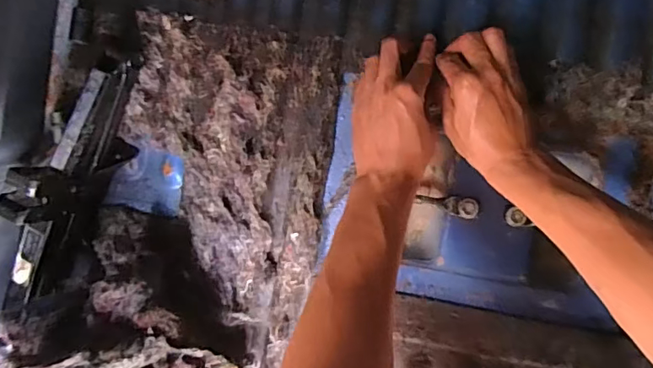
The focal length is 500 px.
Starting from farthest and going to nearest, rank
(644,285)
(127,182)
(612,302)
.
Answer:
(127,182) > (612,302) > (644,285)

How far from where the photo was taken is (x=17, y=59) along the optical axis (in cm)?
56.2

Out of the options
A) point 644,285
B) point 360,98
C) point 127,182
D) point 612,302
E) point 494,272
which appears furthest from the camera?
point 127,182

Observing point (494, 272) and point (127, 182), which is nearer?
point (494, 272)

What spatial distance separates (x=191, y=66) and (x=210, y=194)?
14.5 centimetres

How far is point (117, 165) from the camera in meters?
0.602

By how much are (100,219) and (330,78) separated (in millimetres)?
308

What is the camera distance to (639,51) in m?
0.492

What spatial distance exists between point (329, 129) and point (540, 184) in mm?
240

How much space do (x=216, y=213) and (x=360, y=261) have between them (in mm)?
249

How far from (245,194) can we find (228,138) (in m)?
0.065

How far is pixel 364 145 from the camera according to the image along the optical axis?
463 millimetres

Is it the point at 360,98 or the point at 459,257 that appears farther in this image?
the point at 459,257

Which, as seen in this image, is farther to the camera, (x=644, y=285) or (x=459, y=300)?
(x=459, y=300)

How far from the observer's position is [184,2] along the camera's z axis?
22.48 inches

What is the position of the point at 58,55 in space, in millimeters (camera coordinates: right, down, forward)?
(-307, -151, 606)

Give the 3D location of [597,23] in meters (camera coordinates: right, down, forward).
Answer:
(0.288, -0.171, 0.497)

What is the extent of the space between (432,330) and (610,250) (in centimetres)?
26.2

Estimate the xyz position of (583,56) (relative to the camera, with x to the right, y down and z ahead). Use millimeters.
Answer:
(271, -135, 496)

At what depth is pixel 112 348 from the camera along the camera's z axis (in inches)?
19.35

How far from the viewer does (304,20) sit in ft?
1.803

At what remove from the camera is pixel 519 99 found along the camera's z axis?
0.455m

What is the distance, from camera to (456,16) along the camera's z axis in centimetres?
51.9
